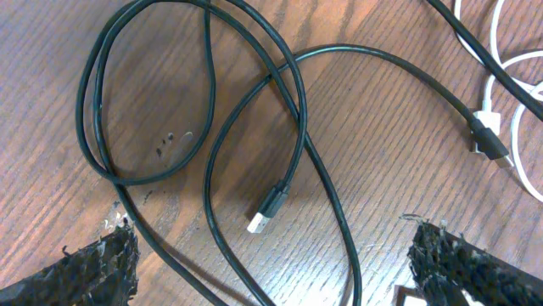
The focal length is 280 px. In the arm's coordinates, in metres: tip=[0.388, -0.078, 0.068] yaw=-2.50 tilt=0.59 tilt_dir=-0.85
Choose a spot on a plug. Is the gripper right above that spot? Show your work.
Plug: at (272, 203)
Spot straight below the gripper: (276, 228)
Offset right in the image ~ -0.002 m
Offset up in the image ~ 0.015 m
Image right, in the arm's axes = (cos(yaw), sin(yaw)) = (cos(-2.50), sin(-2.50)) = (-0.801, -0.598)
Image up, in the arm's axes = (-sin(yaw), cos(yaw)) = (0.598, -0.801)
Move = offset right * image right + offset up * image up = -0.002 * (-0.801, -0.598) + 0.015 * (0.598, -0.801) = (0.011, -0.011) m
New position = tip + move = (0.388, -0.078) + (0.011, -0.011) = (0.399, -0.089) m
Distance to move = sqrt(0.011**2 + (-0.011)**2) = 0.016 m
Lined up (within 0.02 m)? 0.016 < 0.02, so yes
